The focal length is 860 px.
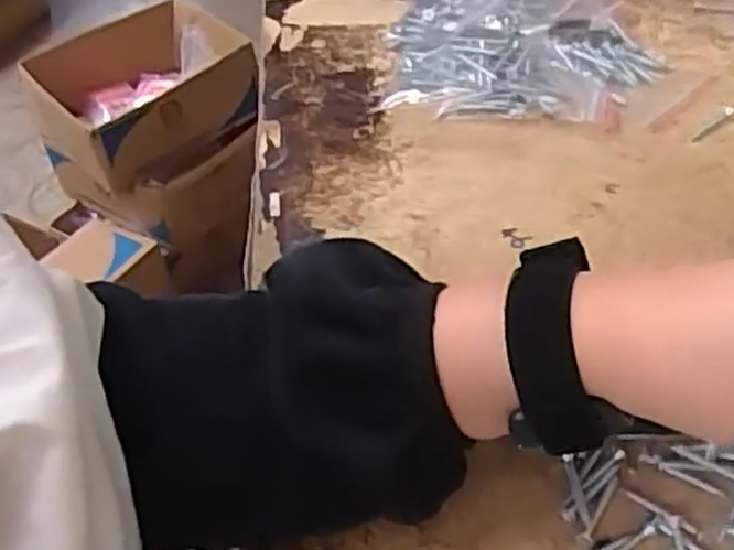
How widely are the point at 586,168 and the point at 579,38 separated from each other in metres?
0.10

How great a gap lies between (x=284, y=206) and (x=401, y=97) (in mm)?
103

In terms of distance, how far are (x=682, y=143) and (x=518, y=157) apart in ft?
0.30

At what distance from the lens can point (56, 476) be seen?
0.27m

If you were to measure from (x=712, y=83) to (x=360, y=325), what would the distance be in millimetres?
339

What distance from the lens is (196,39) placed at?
1.41 metres

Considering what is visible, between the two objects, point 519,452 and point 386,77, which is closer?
point 519,452

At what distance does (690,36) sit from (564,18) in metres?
0.09

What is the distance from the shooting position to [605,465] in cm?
33.4

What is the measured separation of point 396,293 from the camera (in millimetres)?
293

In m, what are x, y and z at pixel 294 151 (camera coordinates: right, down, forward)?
(-0.041, -0.071, 0.501)

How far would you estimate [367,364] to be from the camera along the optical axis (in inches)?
10.89

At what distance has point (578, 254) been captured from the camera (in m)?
0.29

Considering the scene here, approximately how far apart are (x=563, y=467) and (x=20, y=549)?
198 mm

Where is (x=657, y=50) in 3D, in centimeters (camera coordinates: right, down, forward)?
(18.4, -14.2, 55.0)

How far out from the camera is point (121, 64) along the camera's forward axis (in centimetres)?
152.8

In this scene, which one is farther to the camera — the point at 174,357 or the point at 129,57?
the point at 129,57

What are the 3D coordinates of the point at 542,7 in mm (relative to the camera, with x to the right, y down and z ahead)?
(112, -170, 553)

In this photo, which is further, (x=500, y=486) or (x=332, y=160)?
(x=332, y=160)

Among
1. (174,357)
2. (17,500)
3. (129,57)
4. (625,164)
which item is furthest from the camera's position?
(129,57)

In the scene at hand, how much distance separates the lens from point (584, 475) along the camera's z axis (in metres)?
0.33

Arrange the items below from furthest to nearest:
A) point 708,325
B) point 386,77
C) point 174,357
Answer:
point 386,77 → point 174,357 → point 708,325

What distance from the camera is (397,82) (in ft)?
1.76
